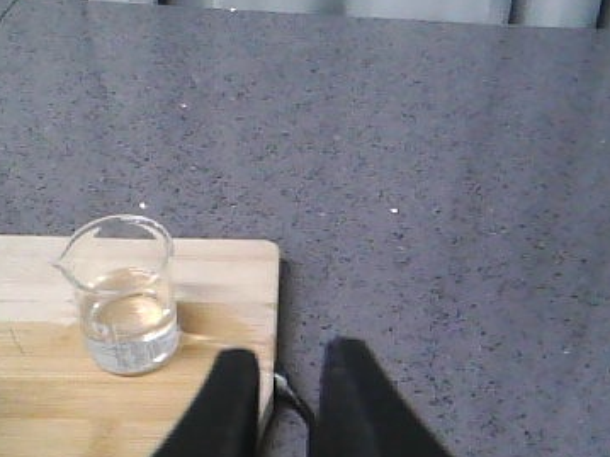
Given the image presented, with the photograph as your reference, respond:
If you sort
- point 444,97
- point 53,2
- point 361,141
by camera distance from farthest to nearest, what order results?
point 53,2
point 444,97
point 361,141

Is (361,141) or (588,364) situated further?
(361,141)

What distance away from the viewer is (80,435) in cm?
37.2

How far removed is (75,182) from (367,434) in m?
0.466

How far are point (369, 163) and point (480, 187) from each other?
7.3 cm

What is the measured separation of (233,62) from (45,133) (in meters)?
0.155

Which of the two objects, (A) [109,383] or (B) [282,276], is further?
(B) [282,276]

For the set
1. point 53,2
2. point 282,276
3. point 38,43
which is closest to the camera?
point 282,276

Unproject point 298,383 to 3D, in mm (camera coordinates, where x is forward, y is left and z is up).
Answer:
(414, 3, -76)

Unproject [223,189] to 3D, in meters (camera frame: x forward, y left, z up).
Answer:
(0.523, 0.051, 0.025)

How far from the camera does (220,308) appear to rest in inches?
16.75

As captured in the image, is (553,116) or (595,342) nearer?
(595,342)

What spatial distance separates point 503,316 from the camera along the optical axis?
0.447m

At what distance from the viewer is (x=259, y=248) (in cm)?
45.8

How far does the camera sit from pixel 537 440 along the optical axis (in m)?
0.392

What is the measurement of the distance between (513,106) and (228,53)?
22.1 centimetres

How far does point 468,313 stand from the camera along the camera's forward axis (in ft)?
1.474

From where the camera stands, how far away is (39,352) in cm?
40.5

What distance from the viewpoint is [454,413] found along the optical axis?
403mm

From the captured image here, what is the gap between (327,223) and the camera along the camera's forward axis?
0.501 m

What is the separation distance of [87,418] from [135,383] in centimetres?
2.6

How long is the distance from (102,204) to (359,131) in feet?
0.590

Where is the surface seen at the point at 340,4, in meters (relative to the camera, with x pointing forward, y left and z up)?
(0.710, -0.031, 0.194)
